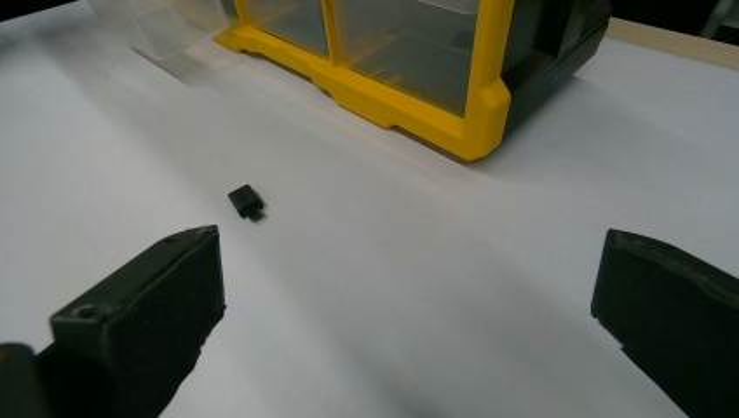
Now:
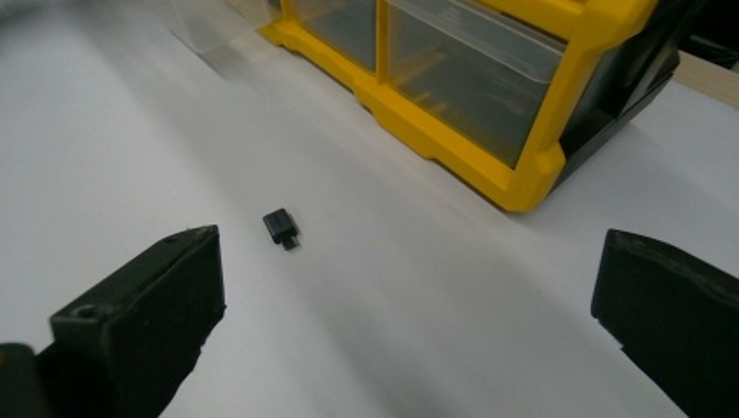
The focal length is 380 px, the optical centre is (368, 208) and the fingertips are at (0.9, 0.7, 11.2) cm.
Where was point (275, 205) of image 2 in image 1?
[240, 183]
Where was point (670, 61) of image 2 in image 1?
[601, 8]
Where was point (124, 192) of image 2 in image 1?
[94, 193]
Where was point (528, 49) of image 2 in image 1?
out of view
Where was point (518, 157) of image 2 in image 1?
[465, 100]
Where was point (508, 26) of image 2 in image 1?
out of view
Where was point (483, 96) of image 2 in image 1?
[431, 60]
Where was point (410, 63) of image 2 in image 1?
[362, 44]
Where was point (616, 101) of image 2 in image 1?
[552, 40]
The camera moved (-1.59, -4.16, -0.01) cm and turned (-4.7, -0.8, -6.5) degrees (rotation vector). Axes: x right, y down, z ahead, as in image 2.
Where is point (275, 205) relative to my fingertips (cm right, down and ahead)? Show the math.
Same point in image 1: (240, 183)
Lens distortion: small
Corrected for the turn = (240, 183) rotated by (4.7, 0.8, 6.5) degrees = (250, 138)
Disparity in y = 138 − 205 = -67 px
Pixels from centre = 138 − 208 = -70 px
Depth = (focal length × move down − pixels from centre × move ahead) ÷ disparity = (380 × (-4.16) − (-70) × (-0.01)) ÷ (-67) = (-1580.8 − 0.7) ÷ (-67) = -1581.5 ÷ (-67) = 23.6 cm
Right of the camera = (x − centre x) × depth ÷ focal length = (275 − 368) × 23.6 ÷ 380 = -5.8 cm
Down from the camera = (y − centre y) × depth ÷ focal length = (205 − 208) × 23.6 ÷ 380 = -0.2 cm
From the fingertips = (right, down, depth) − fingertips = (-5.8, -0.2, 23.6) − (0.9, 0.7, 11.2) = (-6.7, -0.9, 12.4) cm
If I closed now, would that point be between the fingertips? no
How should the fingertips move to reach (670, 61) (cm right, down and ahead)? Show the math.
Same point in image 1: (601, 8)
Lens distortion: small
Corrected for the turn = (601, 8) rotated by (4.7, 0.8, 6.5) degrees = (644, -6)
Disparity in y = -6 − 61 = -67 px
Pixels from centre = -6 − 208 = -214 px
Depth = (focal length × move down − pixels from centre × move ahead) ÷ disparity = (380 × (-4.16) − (-214) × (-0.01)) ÷ (-67) = (-1580.8 − 2.14) ÷ (-67) = -1582.94 ÷ (-67) = 23.6 cm
Right of the camera ≈ 18.9 cm
Down from the camera ≈ -9.2 cm
From the fingertips = (right, down, depth) − fingertips = (18.9, -9.2, 23.6) − (0.9, 0.7, 11.2) = (18.0, -9.9, 12.4) cm
If I closed now, would that point be between the fingertips? no
